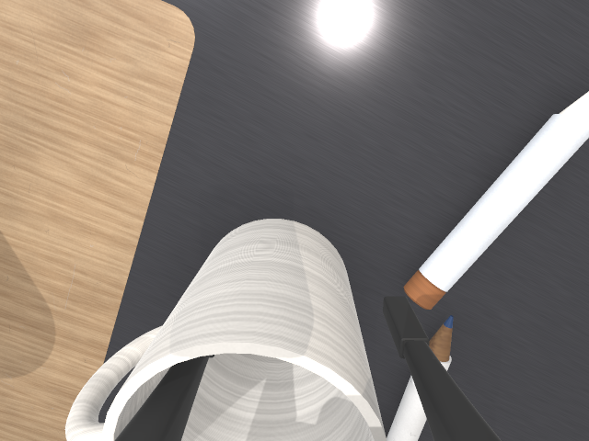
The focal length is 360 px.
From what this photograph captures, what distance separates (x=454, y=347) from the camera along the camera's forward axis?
7.73 inches

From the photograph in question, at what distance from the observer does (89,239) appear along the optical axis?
184mm

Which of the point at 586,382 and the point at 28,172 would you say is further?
the point at 586,382

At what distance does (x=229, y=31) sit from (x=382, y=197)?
0.327 ft

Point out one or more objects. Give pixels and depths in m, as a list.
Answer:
- marker [502,203]: 0.156 m
- mug [260,312]: 0.097 m

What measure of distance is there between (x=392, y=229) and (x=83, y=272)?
0.16m

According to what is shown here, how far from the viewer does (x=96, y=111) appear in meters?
0.17

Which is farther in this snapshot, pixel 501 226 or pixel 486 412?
pixel 486 412

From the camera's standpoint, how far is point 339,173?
0.17 meters

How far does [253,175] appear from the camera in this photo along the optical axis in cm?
17.2

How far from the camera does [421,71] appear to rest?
156 millimetres

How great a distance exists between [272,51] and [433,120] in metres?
0.08

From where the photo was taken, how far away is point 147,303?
19.5 centimetres

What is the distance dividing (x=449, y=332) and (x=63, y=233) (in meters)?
0.20

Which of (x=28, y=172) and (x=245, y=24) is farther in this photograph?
(x=28, y=172)

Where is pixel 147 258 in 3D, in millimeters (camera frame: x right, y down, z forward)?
(-75, 20, 187)

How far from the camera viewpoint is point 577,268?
0.591 ft

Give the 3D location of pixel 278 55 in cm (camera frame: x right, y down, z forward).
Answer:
(-0.7, -7.1, 15.6)
